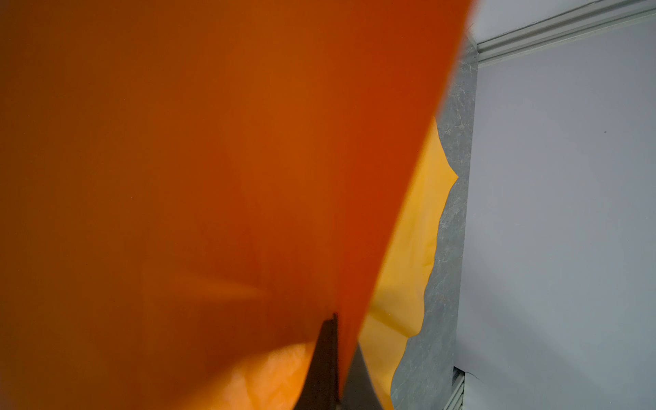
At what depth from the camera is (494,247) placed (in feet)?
1.703

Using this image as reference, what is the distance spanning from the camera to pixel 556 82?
0.428 metres

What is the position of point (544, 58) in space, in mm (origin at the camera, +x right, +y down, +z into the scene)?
(404, -254, 435)

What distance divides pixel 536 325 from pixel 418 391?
30.4cm

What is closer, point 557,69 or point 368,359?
point 368,359

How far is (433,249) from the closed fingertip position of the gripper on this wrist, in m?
0.315

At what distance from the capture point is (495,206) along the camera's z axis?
0.509 metres

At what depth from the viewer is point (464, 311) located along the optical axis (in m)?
0.576

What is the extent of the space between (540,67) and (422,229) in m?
0.400

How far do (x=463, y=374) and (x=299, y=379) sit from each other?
61.4 cm

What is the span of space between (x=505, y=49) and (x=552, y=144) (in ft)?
0.651

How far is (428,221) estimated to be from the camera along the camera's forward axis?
0.344 metres

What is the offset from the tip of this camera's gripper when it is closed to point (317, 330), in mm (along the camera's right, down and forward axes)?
(-10, 48, 96)

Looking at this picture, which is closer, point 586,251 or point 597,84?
point 597,84

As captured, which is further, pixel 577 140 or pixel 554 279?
pixel 554 279

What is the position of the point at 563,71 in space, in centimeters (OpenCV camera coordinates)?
(42.5, -22.4, 42.1)

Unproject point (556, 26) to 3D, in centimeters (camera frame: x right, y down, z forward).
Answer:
(40.4, -29.5, 41.3)

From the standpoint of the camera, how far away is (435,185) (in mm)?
354

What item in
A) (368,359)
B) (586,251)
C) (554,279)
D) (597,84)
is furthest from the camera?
(554,279)

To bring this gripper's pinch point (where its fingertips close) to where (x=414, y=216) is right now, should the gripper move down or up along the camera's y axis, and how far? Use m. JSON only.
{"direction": "up", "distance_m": 0.033}

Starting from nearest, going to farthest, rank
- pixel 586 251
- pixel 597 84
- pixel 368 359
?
pixel 368 359, pixel 597 84, pixel 586 251

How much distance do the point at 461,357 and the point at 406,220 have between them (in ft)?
1.713

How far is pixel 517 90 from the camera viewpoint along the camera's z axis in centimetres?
46.6

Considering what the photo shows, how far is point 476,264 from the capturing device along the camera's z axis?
548 millimetres

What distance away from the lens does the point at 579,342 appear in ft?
1.447

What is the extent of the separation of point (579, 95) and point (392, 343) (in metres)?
0.516
